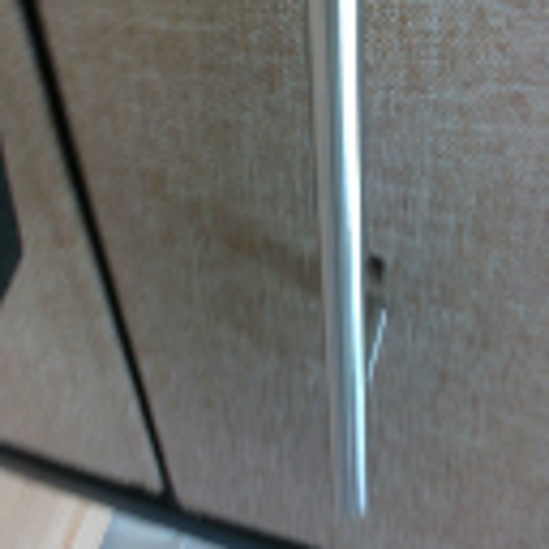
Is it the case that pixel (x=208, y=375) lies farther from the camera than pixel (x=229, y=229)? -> yep
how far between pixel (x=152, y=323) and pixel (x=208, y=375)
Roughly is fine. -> 3cm
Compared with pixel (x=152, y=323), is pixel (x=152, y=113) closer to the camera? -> yep
